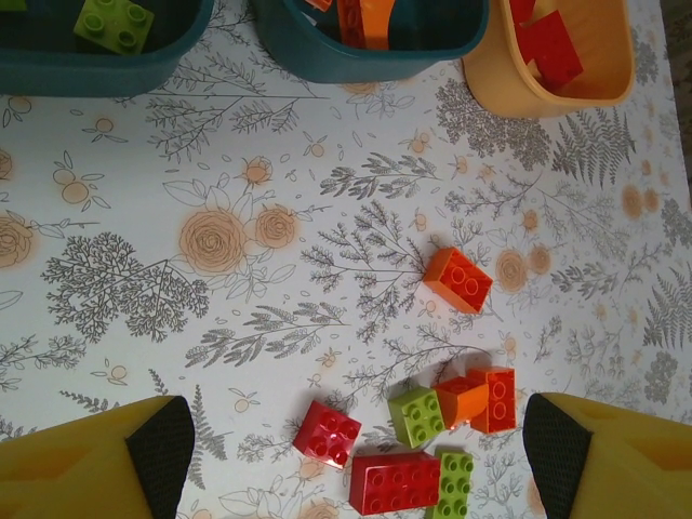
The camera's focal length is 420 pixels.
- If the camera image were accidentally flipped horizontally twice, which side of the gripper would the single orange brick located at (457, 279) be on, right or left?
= right
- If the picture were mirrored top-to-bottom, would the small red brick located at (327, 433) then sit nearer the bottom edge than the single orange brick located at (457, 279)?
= no
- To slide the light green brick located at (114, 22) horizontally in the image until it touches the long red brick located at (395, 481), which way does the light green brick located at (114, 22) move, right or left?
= right
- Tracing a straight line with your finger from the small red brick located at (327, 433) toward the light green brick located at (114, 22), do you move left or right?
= left
